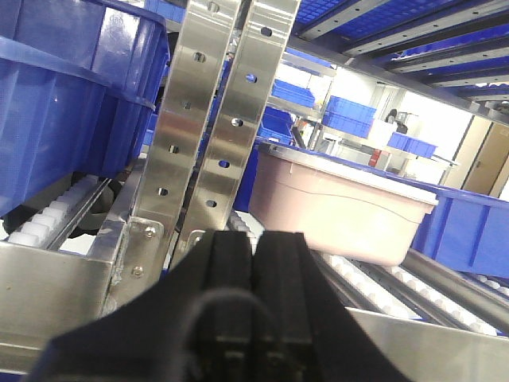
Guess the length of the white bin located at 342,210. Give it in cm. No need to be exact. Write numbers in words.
thirty-one centimetres
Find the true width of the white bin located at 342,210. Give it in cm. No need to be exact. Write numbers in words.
sixteen centimetres
